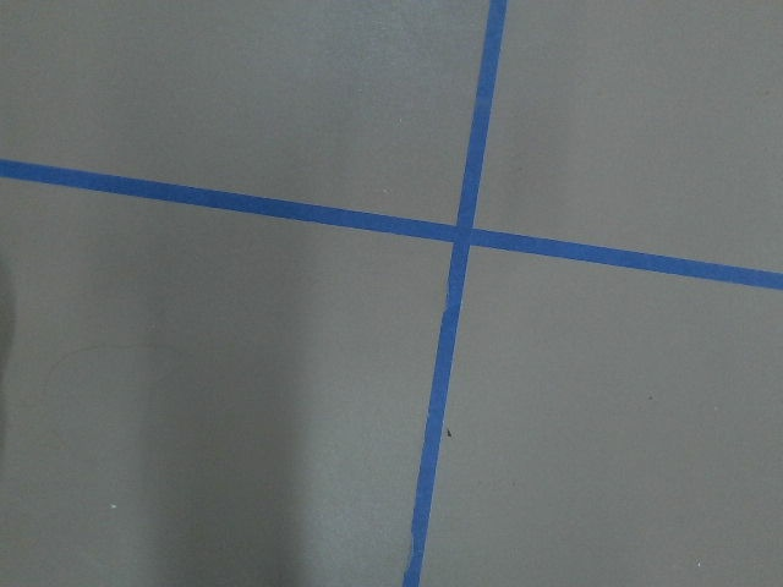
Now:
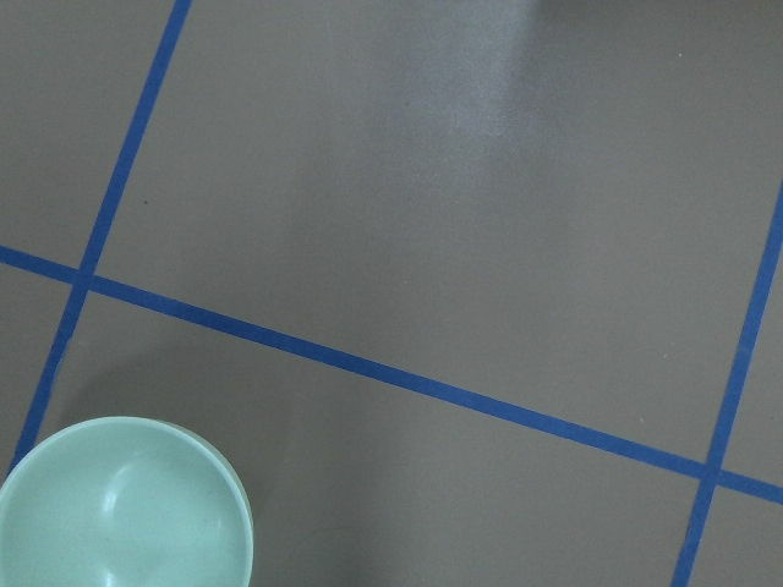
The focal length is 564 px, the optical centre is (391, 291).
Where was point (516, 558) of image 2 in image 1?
[279, 348]
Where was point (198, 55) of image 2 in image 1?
out of view
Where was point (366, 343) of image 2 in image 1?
[84, 154]
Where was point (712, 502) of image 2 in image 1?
[468, 262]
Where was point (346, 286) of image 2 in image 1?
[52, 97]
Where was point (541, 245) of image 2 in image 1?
[253, 21]
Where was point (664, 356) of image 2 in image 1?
[400, 122]
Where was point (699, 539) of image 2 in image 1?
[459, 302]
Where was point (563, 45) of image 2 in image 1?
out of view
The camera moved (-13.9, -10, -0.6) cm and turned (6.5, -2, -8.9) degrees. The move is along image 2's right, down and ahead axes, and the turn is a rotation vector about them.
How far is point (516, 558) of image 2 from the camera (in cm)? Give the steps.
Match in image 1: (279, 348)
Lens distortion: small
Without the rotation = (279, 348) rotated by (-6.5, 2, 8.9) degrees = (285, 396)
Parallax in x = 285 - 516 = -231 px
Pixels from centre = 285 - 391 = -106 px
Depth = (focal length * move right - pixels from centre * move ahead) / parallax = (564 * (-13.9) - (-106) * (-0.6)) / (-231) = (-7839.6 - 63.6) / (-231) = -7903.2 / (-231) = 34.2 cm
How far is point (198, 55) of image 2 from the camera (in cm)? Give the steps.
Match in image 1: out of view, so can't triangulate
Estimated depth ~ 35.4 cm
